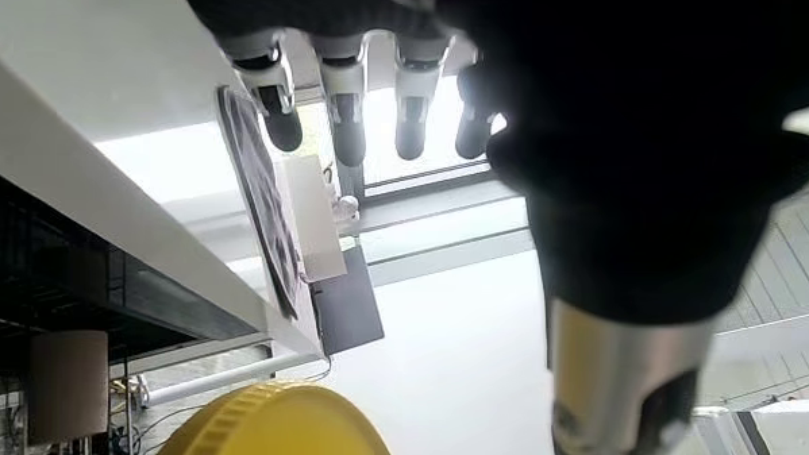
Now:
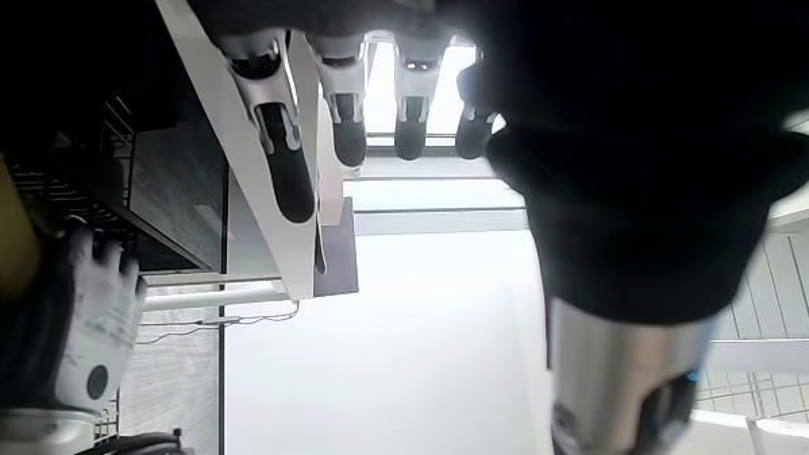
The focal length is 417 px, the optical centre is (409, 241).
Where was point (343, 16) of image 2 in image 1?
on the gripper
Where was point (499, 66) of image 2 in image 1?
on the gripper
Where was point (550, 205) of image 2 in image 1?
on the gripper
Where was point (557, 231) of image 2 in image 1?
on the gripper
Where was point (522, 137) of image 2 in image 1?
on the gripper
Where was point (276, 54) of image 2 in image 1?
on the gripper
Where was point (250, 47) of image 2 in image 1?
on the gripper
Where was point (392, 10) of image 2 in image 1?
on the gripper
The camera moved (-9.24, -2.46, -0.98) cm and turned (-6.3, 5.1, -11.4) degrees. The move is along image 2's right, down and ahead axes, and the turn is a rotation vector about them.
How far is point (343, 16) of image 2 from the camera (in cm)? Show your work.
In image 1: it moves with the camera, so can't triangulate
Estimated depth ≈ 7.6 cm
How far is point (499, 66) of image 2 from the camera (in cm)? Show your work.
In image 1: it moves with the camera, so can't triangulate
Estimated depth ≈ 5.9 cm
